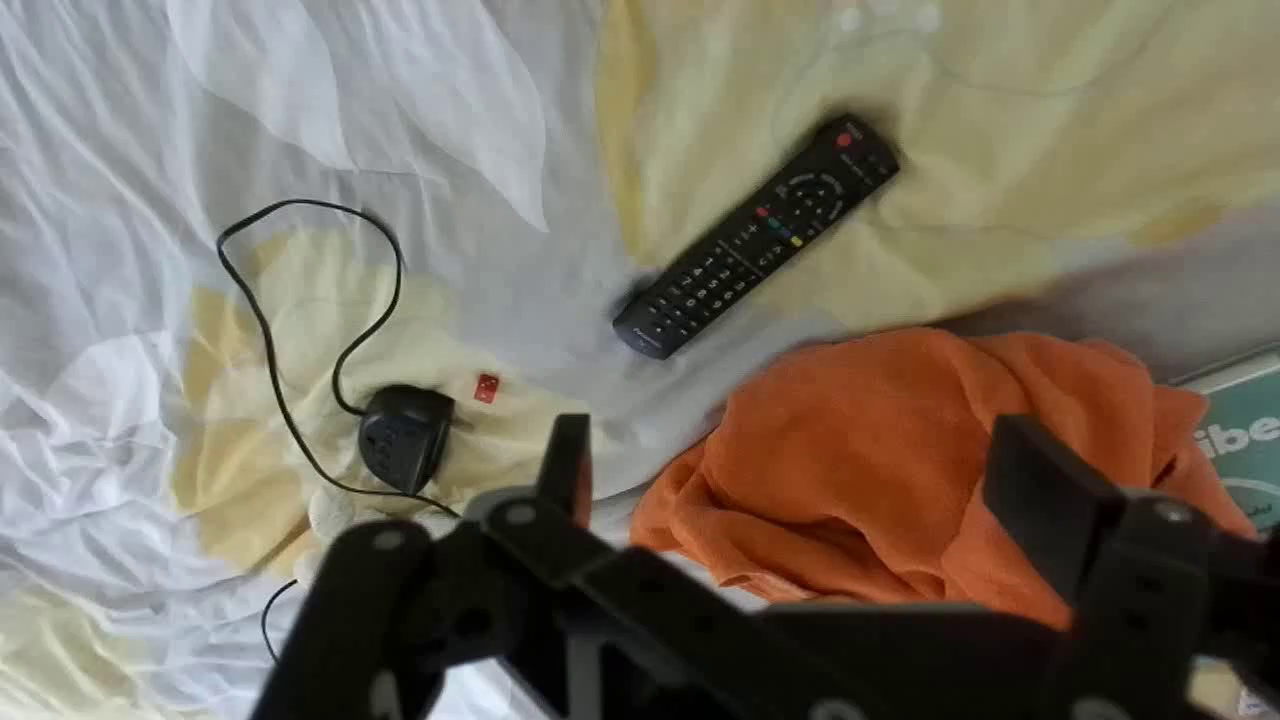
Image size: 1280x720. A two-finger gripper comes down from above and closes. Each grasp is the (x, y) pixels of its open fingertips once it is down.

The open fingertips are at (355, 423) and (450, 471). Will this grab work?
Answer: Yes

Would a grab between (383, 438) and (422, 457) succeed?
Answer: No

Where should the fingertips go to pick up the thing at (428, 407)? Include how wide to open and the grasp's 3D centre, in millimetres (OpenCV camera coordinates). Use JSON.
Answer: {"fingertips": [[355, 418], [455, 456]], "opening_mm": 90, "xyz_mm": [-201, 63, 615]}

